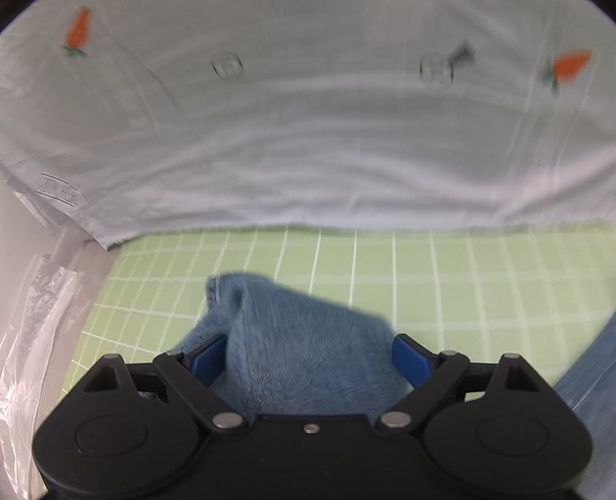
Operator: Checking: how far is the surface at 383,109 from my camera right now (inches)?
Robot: 9.0
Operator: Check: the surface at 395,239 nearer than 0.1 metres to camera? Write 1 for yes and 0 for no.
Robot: 0
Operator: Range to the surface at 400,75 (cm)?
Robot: 19.6
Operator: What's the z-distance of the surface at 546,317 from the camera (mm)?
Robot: 220
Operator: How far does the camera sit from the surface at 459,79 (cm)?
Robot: 18.3
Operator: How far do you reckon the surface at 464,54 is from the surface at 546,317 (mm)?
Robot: 259
